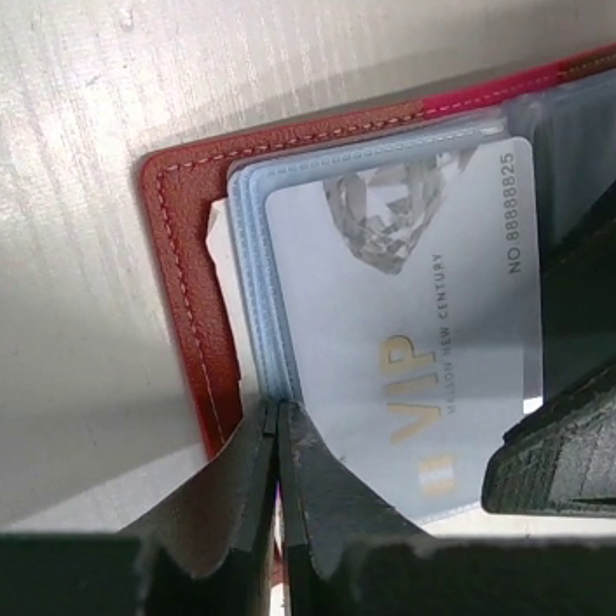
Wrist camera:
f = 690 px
| the pale VIP card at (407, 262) offset from the jaw tips along pointing direction (mm) | 23 |
| hand lateral shift for the pale VIP card (mm; count right as positive) | 28 |
